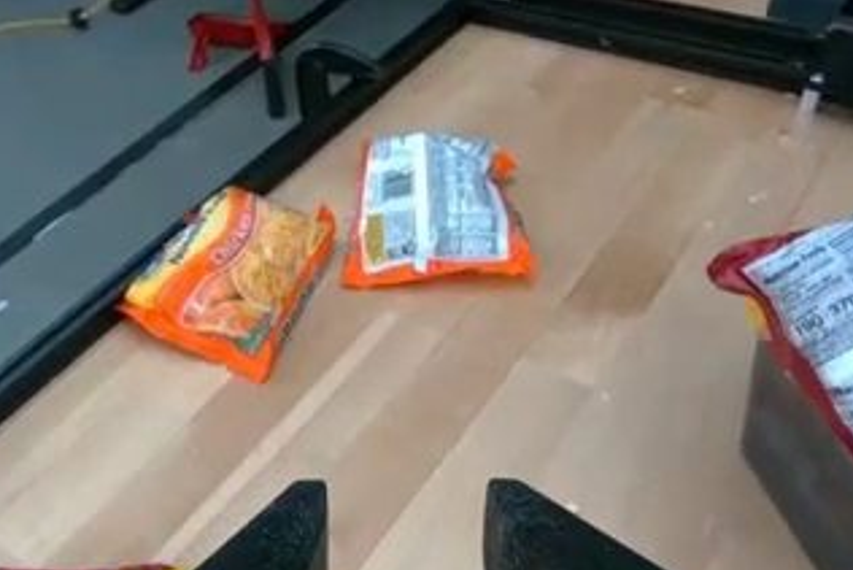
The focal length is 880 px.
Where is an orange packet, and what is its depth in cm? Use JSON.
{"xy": [219, 293], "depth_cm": 54.7}
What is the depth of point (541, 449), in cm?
47.8
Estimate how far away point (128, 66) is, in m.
2.589
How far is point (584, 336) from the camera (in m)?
0.532
